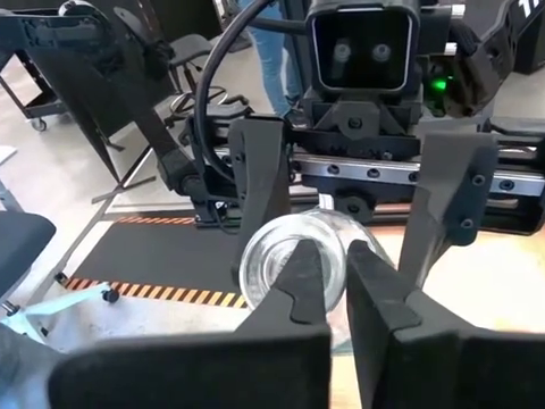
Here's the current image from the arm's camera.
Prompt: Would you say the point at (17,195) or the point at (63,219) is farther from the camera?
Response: the point at (17,195)

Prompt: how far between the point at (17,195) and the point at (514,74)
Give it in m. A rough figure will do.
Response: 3.4 m

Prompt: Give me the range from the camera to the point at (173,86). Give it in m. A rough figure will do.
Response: 3.1 m

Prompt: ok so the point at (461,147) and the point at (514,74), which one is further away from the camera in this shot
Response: the point at (514,74)

